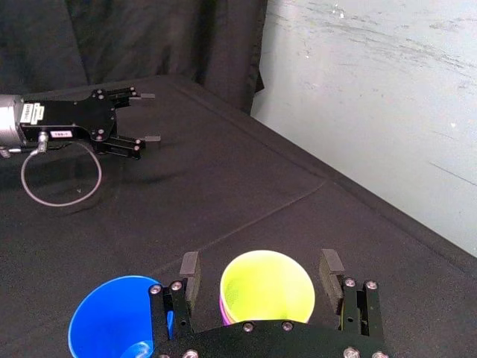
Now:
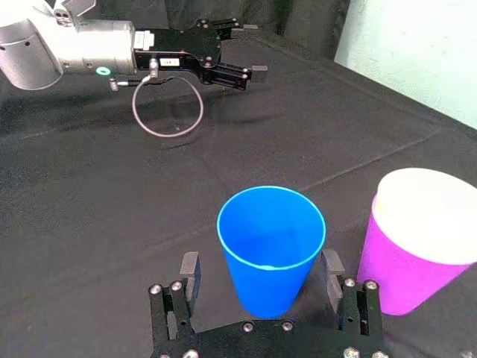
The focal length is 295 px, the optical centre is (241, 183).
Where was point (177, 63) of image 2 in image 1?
[70, 135]
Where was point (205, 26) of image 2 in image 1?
[100, 97]
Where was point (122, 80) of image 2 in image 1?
[14, 148]
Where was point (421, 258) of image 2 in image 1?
hidden
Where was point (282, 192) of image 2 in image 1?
[142, 281]
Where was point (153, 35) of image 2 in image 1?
[43, 107]
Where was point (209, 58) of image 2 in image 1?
[101, 131]
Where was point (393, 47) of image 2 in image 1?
[302, 94]
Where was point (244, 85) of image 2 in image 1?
[137, 155]
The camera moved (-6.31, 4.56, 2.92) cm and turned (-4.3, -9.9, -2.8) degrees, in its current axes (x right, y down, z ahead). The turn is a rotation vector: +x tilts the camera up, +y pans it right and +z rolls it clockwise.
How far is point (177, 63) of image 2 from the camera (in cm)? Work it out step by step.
Same point in image 1: (70, 135)
Lens distortion: small
Corrected for the turn = (70, 135) rotated by (4.3, 9.9, 2.8) degrees = (133, 110)
Disparity in y = 110 - 63 = 47 px
Pixels from centre = 110 - 183 = -73 px
Depth = (focal length * move down - pixels from centre * move ahead) / disparity = (295 * 4.56 - (-73) * 2.92) / 47 = (1345.2 - (-213.16)) / 47 = 1558.36 / 47 = 33.2 cm
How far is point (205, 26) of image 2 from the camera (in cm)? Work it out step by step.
Same point in image 1: (100, 97)
Lens distortion: small
Corrected for the turn = (100, 97) rotated by (4.3, 9.9, 2.8) degrees = (160, 73)
Disparity in y = 73 - 26 = 47 px
Pixels from centre = 73 - 183 = -110 px
Depth = (focal length * move down - pixels from centre * move ahead) / disparity = (295 * 4.56 - (-110) * 2.92) / 47 = (1345.2 - (-321.2)) / 47 = 1666.4 / 47 = 35.5 cm
